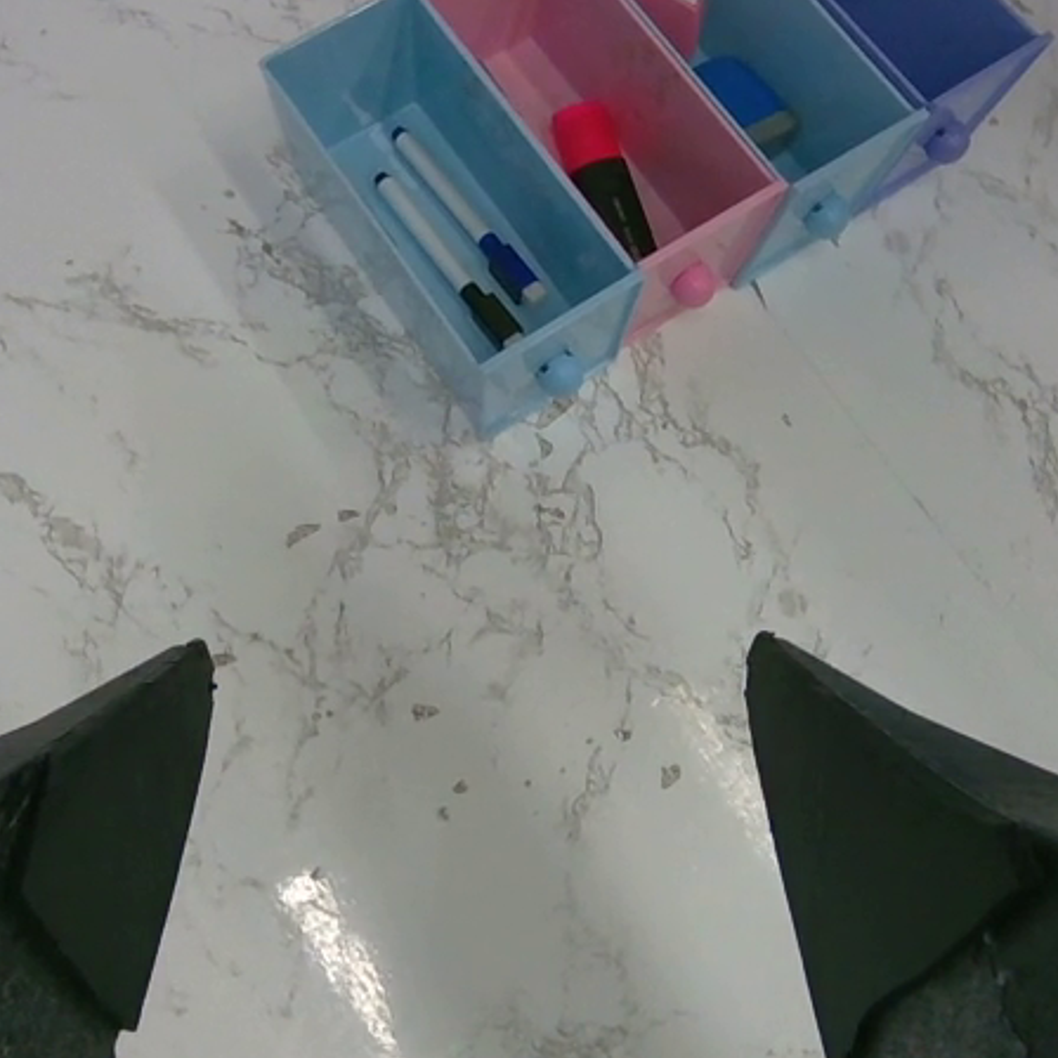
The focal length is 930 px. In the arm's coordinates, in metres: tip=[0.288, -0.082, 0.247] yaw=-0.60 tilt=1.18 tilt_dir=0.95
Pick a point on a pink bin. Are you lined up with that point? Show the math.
Pink bin: pixel (558, 43)
Where the gripper would land if lowered straight down: (462, 767)
Gap right in the picture ≈ 0.047 m
Gap up in the picture ≈ 0.342 m
Picture right, in the arm's axes = (cos(yaw), sin(yaw)) = (cos(-0.60), sin(-0.60)) = (0.825, -0.565)
Picture up, in the arm's axes = (-sin(yaw), cos(yaw)) = (0.565, 0.825)
Move = gap right × picture right + gap up × picture up = 0.047 × (0.825, -0.565) + 0.342 × (0.565, 0.825) = (0.232, 0.256) m
Target = tip + move = (0.288, -0.082) + (0.232, 0.256) = (0.520, 0.174) m
Distance to move = √(0.232² + 0.256²) = 0.345 m
Lined up (within 0.02 m)? 0.345 ≥ 0.02, so no
